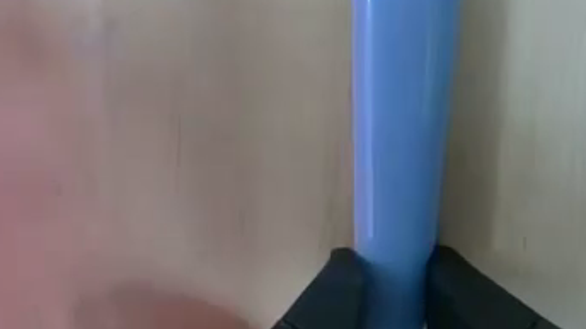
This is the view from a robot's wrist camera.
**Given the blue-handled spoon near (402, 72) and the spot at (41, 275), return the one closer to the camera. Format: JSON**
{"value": "blue-handled spoon near (402, 72)"}

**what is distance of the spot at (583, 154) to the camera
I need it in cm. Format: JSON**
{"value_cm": 9.7}

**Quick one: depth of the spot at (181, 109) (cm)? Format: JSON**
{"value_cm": 11.3}

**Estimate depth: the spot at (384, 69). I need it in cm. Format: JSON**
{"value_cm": 9.1}

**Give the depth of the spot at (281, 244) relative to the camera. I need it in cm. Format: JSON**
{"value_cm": 11.4}

